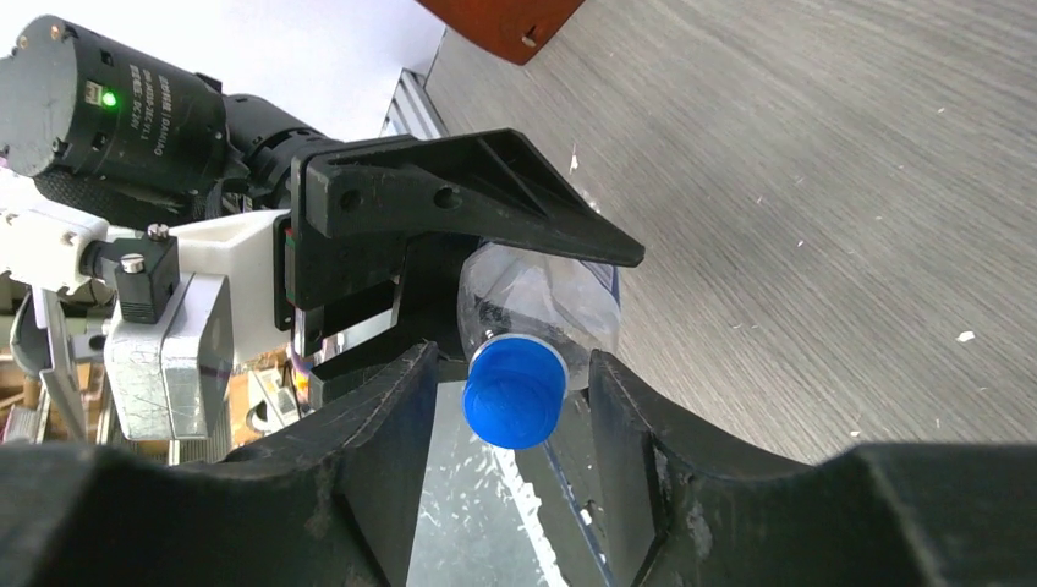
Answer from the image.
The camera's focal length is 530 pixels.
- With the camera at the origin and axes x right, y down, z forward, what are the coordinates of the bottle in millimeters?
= (6, 2, 182)
